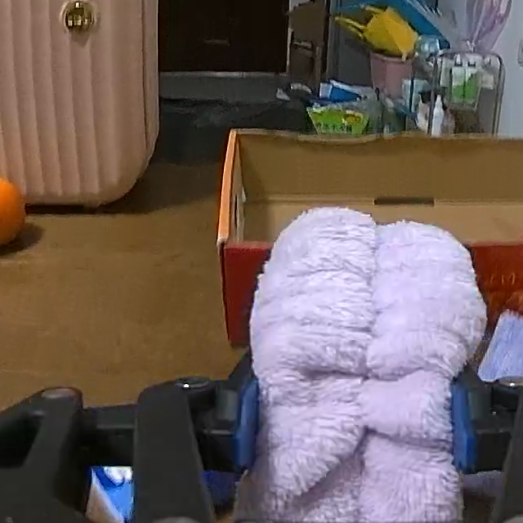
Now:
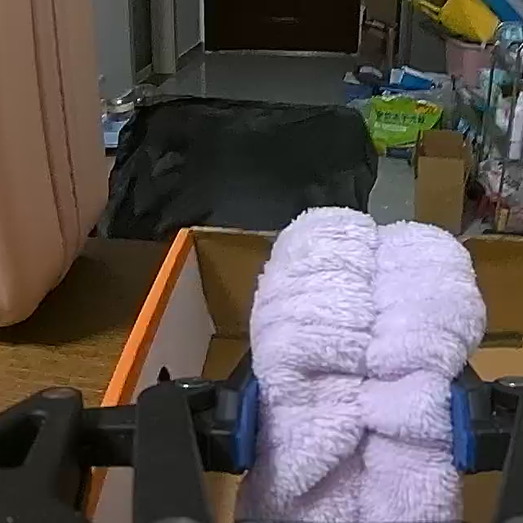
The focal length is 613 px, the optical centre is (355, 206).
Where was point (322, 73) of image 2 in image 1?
[253, 90]
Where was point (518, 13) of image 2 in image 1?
[435, 28]
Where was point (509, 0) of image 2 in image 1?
[427, 16]
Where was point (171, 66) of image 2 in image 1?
hidden
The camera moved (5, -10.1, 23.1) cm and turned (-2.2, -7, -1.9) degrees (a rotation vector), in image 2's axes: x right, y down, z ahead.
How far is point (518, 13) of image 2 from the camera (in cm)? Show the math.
Match in image 1: (435, 28)
Lens distortion: too large to triangulate
Depth ≈ 209.5 cm
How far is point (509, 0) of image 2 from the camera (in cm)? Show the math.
Match in image 1: (427, 16)
Lens distortion: too large to triangulate
Depth ≈ 210.6 cm
